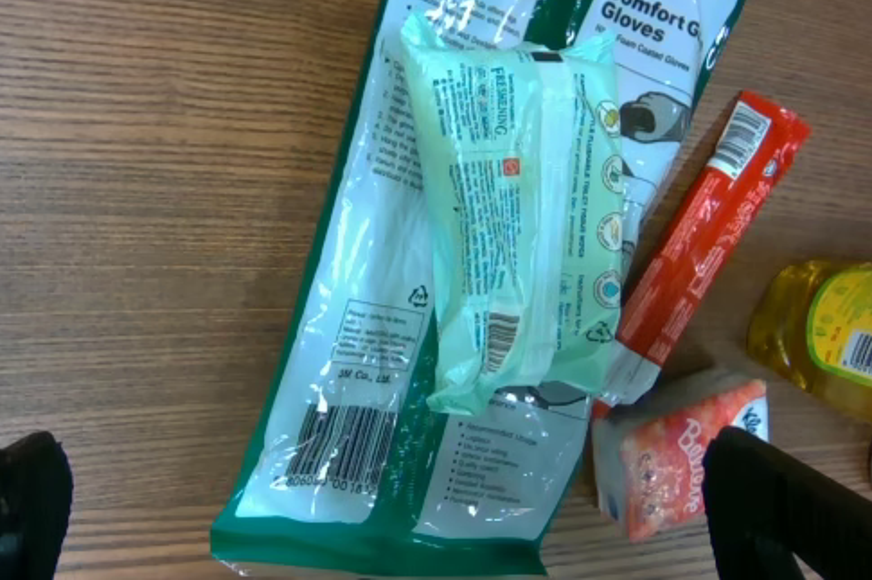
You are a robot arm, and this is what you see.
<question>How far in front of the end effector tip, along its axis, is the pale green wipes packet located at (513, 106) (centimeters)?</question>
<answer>The pale green wipes packet: 11.0 centimetres.</answer>
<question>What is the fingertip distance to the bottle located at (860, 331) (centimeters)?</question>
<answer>It measures 22.7 centimetres.</answer>
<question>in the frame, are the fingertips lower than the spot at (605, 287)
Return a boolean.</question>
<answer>True.</answer>
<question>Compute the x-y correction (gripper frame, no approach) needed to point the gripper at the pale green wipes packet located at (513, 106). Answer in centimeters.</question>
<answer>You'd move 3.4 centimetres to the right and 3.5 centimetres up.</answer>
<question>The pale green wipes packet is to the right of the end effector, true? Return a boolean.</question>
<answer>True</answer>
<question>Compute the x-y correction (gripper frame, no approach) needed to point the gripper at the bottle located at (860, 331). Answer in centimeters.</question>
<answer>The in-plane displacement from the gripper axis to the bottle located at (860, 331) amounts to 18.3 centimetres to the right and 5.5 centimetres down.</answer>
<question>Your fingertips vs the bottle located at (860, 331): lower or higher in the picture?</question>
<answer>In the picture, the fingertips appear lower than the bottle located at (860, 331).</answer>
